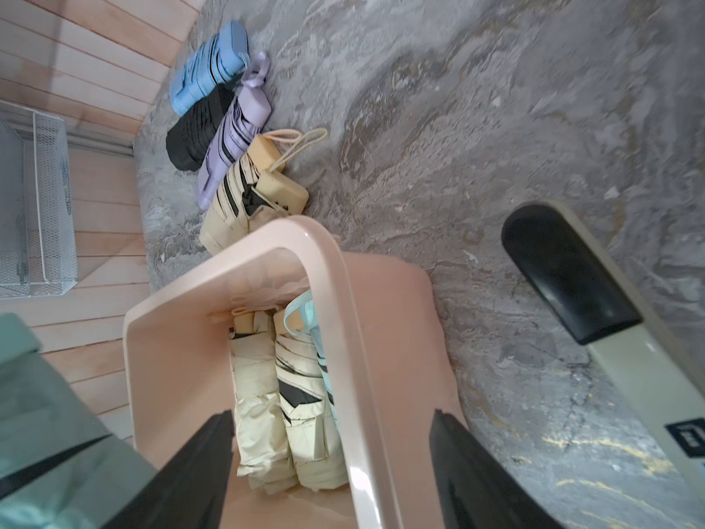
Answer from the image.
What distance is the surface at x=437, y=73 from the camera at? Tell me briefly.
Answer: In camera coordinates, the surface at x=437, y=73 has a depth of 22.8 centimetres.
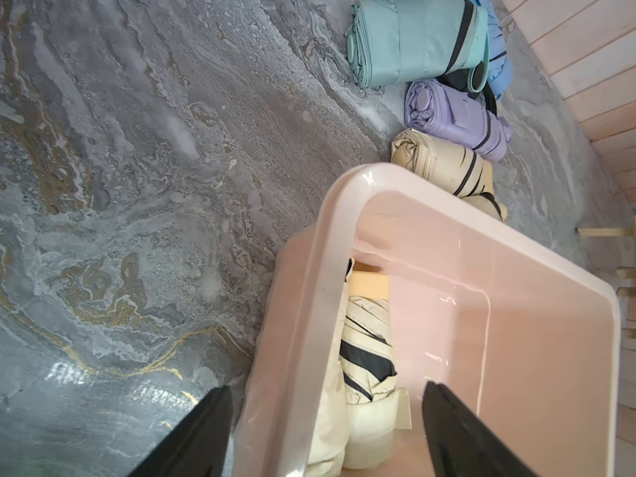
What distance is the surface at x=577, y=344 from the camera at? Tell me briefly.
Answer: In camera coordinates, the surface at x=577, y=344 has a depth of 22.2 centimetres.
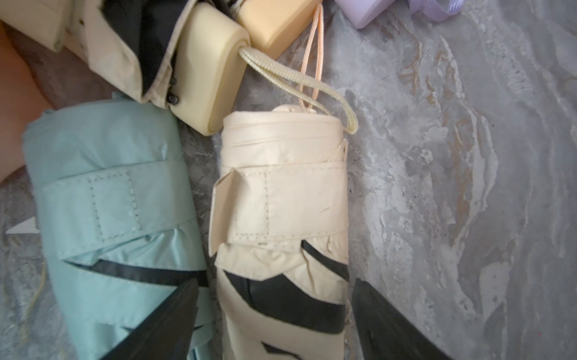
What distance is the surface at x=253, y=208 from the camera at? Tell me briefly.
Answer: In camera coordinates, the surface at x=253, y=208 has a depth of 8.7 centimetres.
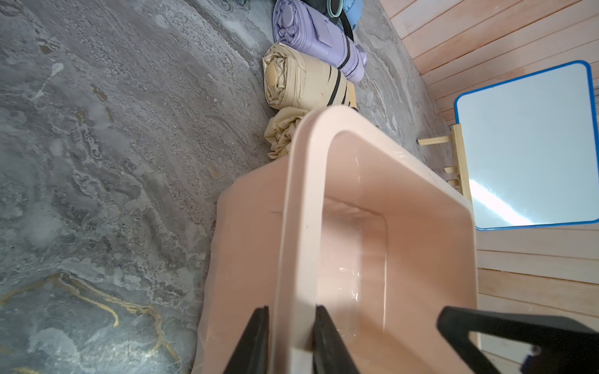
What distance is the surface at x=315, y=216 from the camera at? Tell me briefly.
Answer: In camera coordinates, the surface at x=315, y=216 has a depth of 9.1 centimetres.
